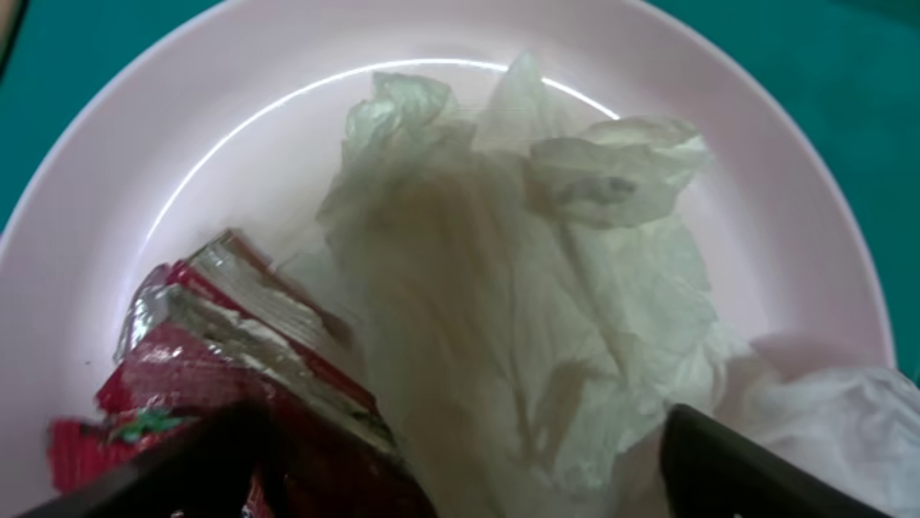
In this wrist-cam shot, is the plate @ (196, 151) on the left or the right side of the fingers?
Left
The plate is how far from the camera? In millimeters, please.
101 mm
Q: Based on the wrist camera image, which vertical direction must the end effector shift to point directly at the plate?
Up
